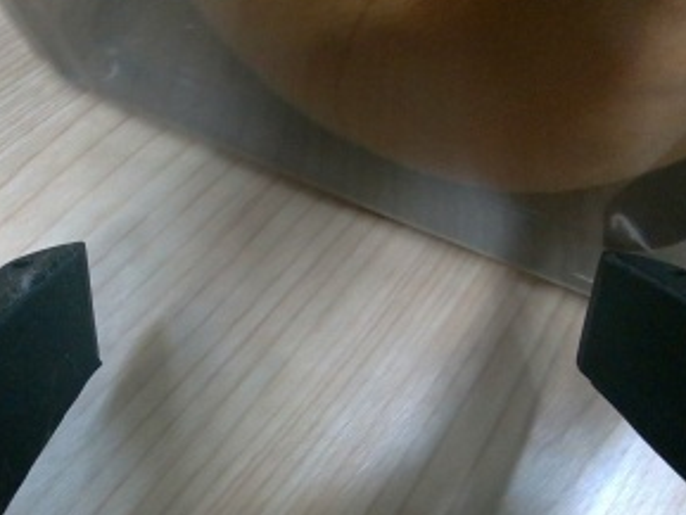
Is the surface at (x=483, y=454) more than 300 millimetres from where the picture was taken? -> No
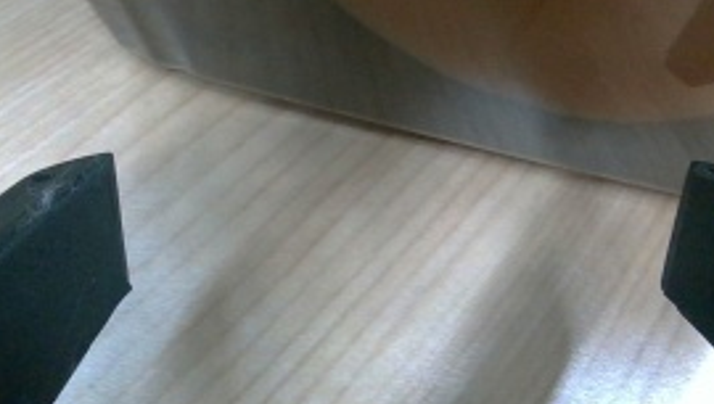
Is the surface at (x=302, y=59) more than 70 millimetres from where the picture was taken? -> Yes
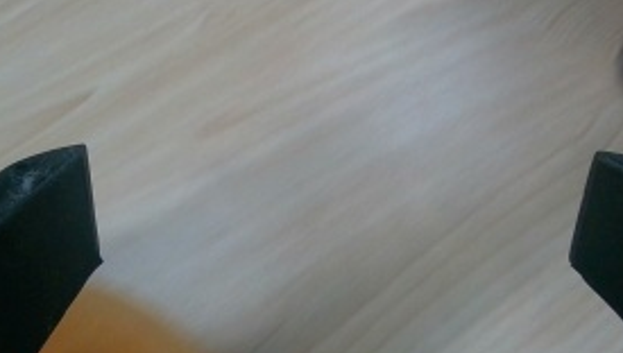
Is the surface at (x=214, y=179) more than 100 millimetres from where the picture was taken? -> Yes
